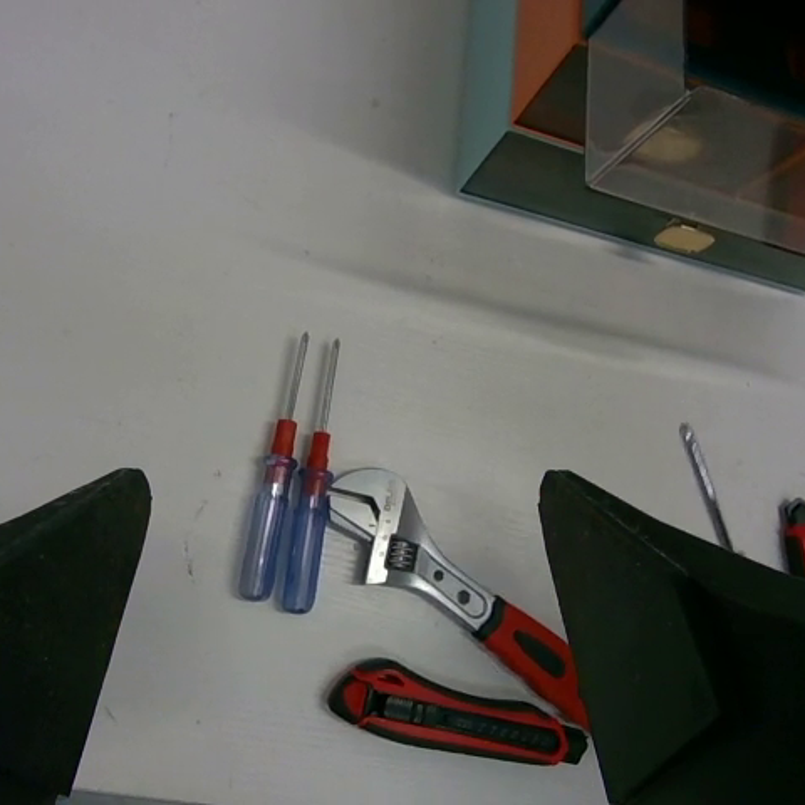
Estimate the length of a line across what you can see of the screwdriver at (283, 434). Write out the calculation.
Physical size ~ 16.0 cm
Edge pixels: (253, 599), (302, 335)
Size in pixels = sqrt((302 - 253)**2 + (599 - 335)**2) = 269 px
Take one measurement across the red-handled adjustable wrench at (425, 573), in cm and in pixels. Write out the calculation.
Physical size ~ 20.7 cm
Edge pixels: (335, 483), (576, 724)
Size in pixels = sqrt((576 - 335)**2 + (724 - 483)**2) = 341 px
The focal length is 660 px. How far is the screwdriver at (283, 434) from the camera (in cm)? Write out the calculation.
Distance from the camera = focal length * physical size / size in pixels = 660 * 16.0 / 269 = 39.3 cm
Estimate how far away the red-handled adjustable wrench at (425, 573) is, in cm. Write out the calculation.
Distance from the camera = focal length * physical size / size in pixels = 660 * 20.7 / 341 = 40.1 cm
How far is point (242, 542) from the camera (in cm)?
37.3
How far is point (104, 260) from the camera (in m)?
0.386
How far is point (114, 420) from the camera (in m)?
0.368
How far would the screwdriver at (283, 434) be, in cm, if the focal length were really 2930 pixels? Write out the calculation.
Distance from the camera = focal length * physical size / size in pixels = 2930 * 16.0 / 269 = 174.3 cm
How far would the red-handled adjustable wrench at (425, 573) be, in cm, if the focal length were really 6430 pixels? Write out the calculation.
Distance from the camera = focal length * physical size / size in pixels = 6430 * 20.7 / 341 = 390.3 cm
